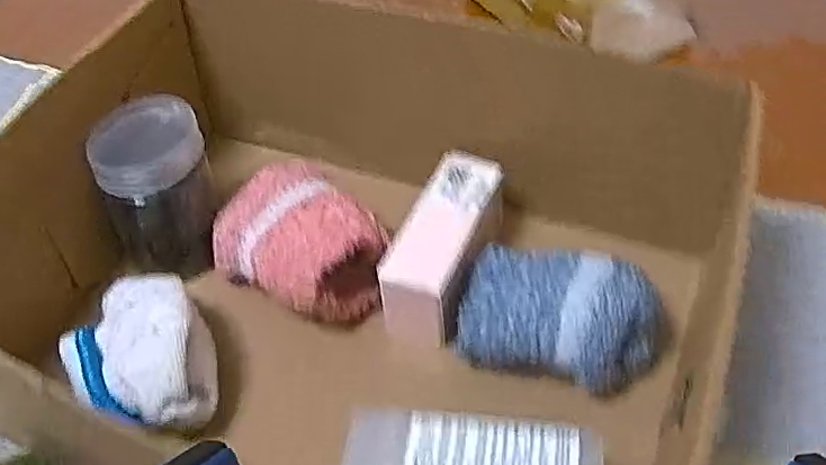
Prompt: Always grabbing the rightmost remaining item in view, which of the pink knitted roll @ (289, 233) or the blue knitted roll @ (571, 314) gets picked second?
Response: the pink knitted roll

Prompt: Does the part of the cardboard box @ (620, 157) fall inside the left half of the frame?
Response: no

